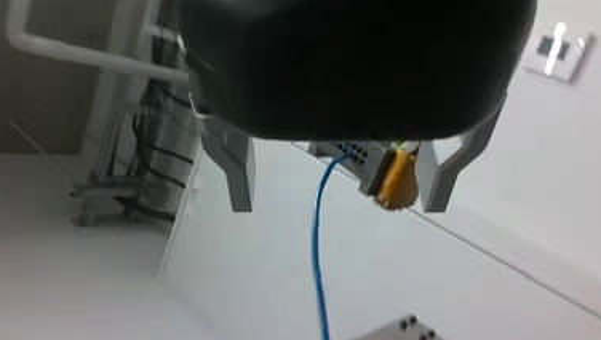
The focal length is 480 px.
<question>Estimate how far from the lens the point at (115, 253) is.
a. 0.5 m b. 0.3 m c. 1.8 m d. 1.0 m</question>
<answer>c.</answer>
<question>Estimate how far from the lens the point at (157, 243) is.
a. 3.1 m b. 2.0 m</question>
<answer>b.</answer>
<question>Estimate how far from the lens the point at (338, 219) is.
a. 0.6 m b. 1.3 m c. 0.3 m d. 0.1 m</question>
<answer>b.</answer>
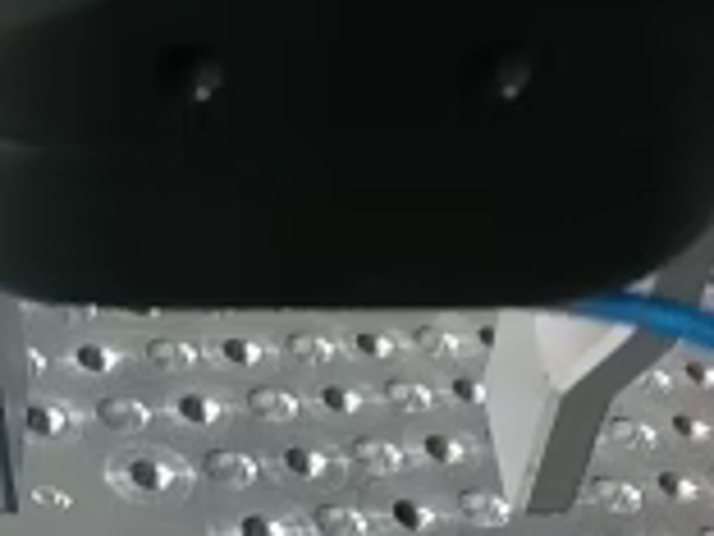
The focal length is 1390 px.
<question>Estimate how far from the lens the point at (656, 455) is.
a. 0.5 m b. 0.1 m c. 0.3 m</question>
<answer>c.</answer>
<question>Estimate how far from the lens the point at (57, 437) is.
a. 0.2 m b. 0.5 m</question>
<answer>a.</answer>
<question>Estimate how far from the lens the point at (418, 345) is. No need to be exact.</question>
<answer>0.3 m</answer>
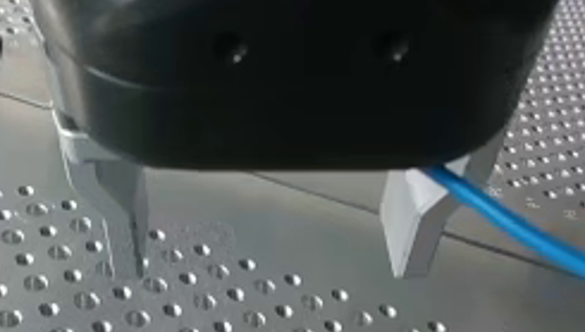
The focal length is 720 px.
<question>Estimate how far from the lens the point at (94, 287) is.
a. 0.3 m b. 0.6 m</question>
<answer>a.</answer>
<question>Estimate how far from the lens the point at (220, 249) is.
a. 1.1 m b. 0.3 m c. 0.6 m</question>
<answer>b.</answer>
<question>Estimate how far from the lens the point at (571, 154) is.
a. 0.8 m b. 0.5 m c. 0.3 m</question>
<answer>b.</answer>
